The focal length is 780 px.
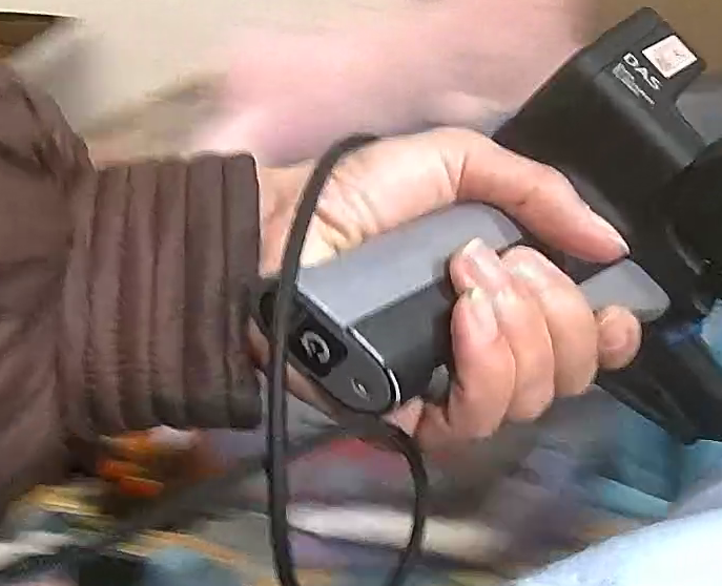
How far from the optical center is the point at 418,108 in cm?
99.5

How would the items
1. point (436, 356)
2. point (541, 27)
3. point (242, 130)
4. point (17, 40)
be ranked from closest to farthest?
point (436, 356) → point (541, 27) → point (242, 130) → point (17, 40)

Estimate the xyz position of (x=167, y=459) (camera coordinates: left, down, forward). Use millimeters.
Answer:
(247, 198, 949)

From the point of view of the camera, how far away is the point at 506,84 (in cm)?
92.6

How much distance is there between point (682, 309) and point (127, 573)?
0.688 metres

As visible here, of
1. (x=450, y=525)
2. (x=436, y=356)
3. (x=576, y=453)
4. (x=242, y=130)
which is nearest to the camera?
(x=436, y=356)

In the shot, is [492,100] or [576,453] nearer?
[576,453]

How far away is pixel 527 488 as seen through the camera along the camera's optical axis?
2.016 ft

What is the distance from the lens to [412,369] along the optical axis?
21.6 centimetres

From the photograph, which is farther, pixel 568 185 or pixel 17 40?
pixel 17 40

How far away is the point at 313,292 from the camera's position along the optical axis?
0.722ft

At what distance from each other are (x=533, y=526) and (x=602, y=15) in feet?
2.028

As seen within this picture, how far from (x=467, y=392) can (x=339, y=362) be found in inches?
1.46

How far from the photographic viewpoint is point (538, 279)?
0.228 metres

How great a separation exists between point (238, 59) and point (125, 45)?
1.452 ft

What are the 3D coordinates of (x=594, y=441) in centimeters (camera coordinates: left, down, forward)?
(-22.6, 14.1, 72.1)

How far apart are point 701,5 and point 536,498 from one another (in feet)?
1.986

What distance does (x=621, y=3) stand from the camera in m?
0.858

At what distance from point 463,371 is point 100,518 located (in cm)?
82.8

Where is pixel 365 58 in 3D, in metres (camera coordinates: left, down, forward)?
(0.004, -0.318, 1.020)

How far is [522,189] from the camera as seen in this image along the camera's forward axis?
0.246 metres

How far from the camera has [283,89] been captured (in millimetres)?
1074

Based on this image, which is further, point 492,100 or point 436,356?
point 492,100
